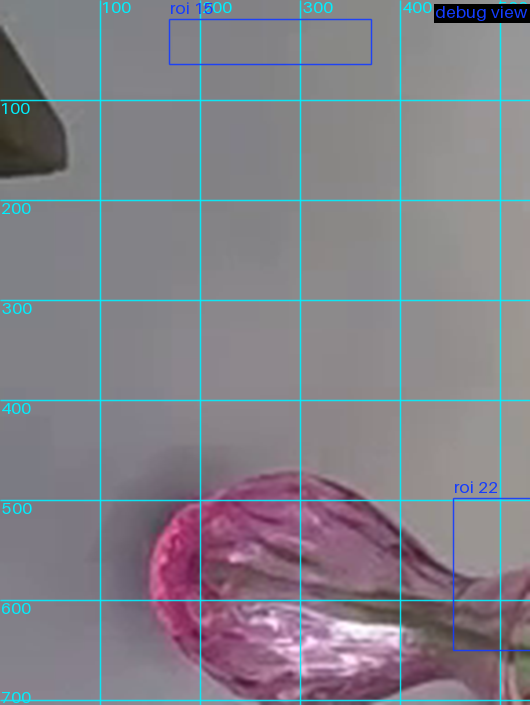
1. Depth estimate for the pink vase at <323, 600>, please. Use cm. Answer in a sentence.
It's 28.2 centimeters away.
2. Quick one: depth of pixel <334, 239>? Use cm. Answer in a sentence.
The camera is 37.3 centimeters from pixel <334, 239>.
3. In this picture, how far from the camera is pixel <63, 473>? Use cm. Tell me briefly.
29.9 centimeters, roughly.
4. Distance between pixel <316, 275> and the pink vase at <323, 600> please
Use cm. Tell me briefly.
Estimated: 11.8 centimeters.
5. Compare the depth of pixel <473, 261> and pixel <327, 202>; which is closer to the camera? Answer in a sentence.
It looks like pixel <327, 202> is nearer.
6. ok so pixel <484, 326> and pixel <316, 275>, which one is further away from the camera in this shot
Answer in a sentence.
Pixel <484, 326> lies farther out.
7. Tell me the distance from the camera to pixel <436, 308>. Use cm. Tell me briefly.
About 41.2 centimeters.
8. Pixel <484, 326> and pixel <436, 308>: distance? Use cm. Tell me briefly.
About 3.1 centimeters apart.
